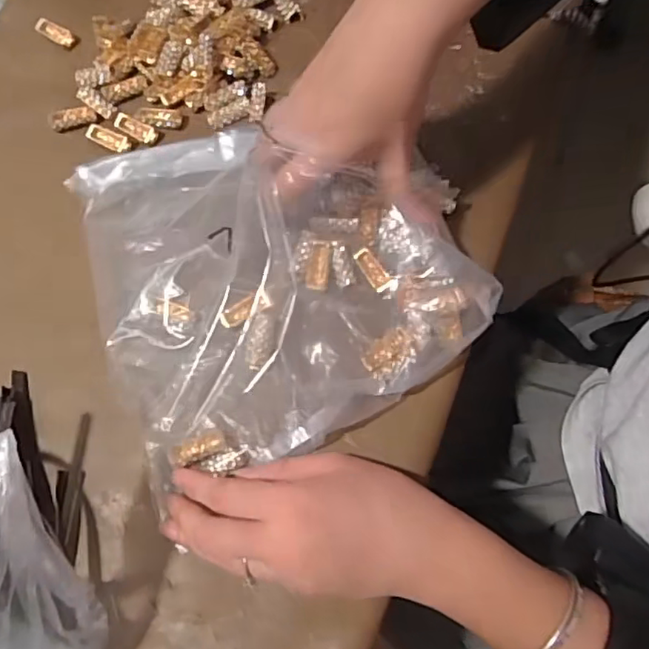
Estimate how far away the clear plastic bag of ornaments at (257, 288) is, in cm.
39.2
